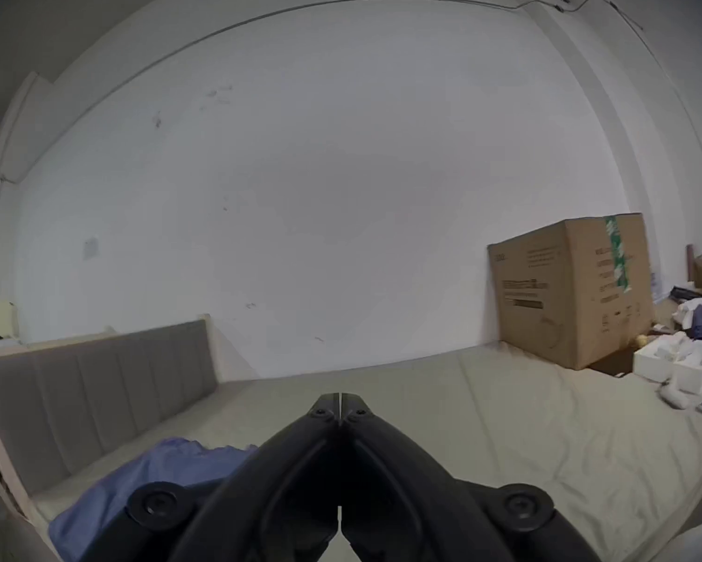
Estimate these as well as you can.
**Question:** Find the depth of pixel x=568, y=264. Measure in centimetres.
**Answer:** That's 67.7 cm.

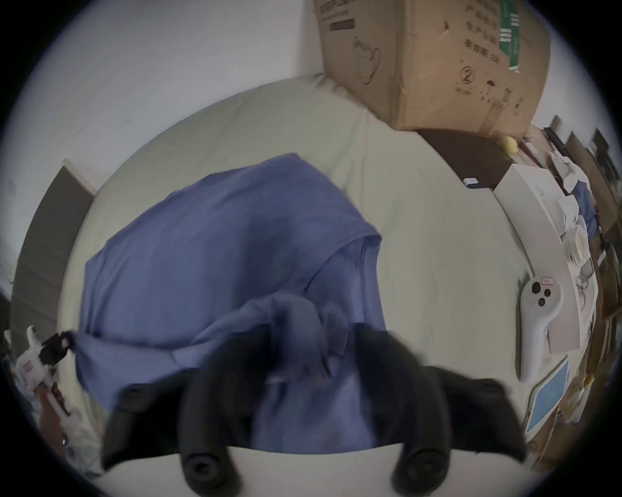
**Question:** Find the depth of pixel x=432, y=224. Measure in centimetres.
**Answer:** That's 18.1 cm.

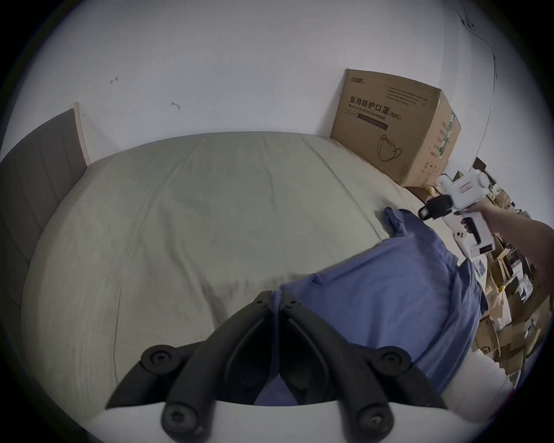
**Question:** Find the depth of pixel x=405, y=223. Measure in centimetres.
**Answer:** That's 34.5 cm.

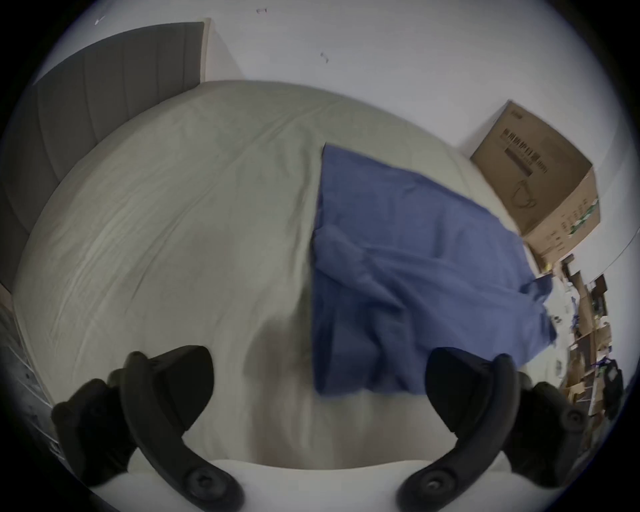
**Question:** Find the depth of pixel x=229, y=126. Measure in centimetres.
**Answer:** That's 28.0 cm.

